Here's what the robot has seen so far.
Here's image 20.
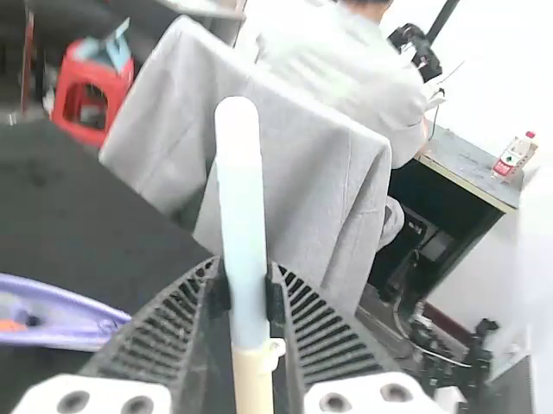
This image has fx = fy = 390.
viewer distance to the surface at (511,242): 157 cm
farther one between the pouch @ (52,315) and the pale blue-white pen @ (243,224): the pouch
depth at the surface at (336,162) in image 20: 67 cm
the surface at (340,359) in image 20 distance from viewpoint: 9 cm
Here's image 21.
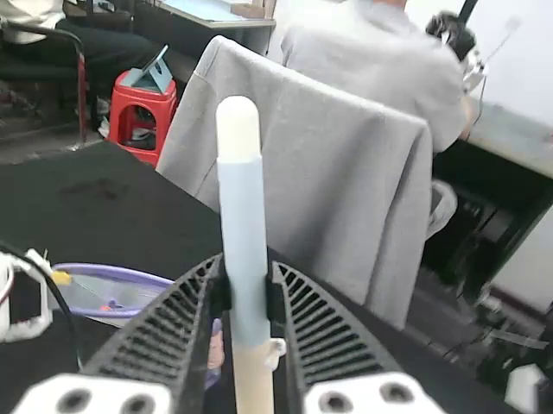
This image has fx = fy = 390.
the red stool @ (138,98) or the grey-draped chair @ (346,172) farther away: the red stool
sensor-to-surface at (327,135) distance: 70 cm
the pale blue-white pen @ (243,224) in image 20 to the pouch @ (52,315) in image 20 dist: 22 cm
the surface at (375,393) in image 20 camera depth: 7 cm
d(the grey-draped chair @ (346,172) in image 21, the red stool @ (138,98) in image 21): 143 cm
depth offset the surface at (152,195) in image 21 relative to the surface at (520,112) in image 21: -107 cm
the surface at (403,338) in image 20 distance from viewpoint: 158 cm
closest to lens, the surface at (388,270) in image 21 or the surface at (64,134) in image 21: the surface at (388,270) in image 21
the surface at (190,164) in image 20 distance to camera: 79 cm
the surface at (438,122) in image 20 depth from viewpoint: 196 cm
